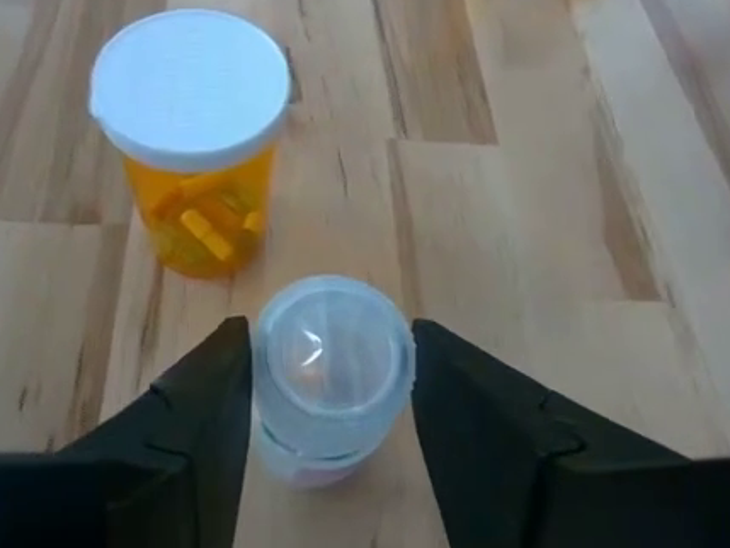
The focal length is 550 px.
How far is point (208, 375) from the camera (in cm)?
7.8
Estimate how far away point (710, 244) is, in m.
0.194
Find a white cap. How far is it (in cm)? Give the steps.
Location: (189, 87)
Opposite edges: (91, 91), (288, 91)
Size in pixels = 288 − 91 = 197 px
Real size ≈ 4.4 cm
Depth = focal length × real size / size in pixels = 550 × 4.4 / 197 = 12.3 cm
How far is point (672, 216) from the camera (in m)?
0.199
